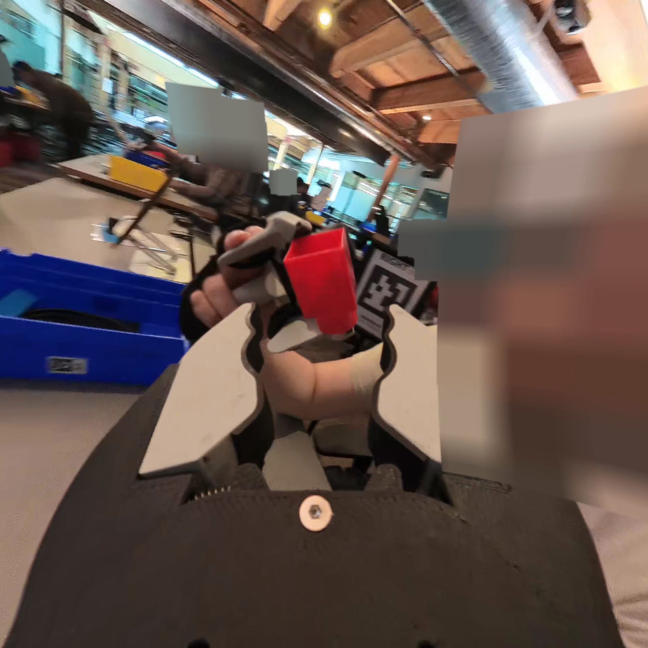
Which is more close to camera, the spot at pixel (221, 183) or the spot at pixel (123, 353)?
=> The spot at pixel (123, 353).
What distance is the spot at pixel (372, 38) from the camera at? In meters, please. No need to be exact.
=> Approximately 3.9 meters.
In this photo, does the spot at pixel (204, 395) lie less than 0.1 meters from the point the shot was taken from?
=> Yes.
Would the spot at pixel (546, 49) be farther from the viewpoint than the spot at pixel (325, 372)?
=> Yes.
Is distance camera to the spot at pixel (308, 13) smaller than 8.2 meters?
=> Yes.
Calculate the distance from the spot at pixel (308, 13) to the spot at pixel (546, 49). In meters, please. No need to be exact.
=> Approximately 3.8 meters.
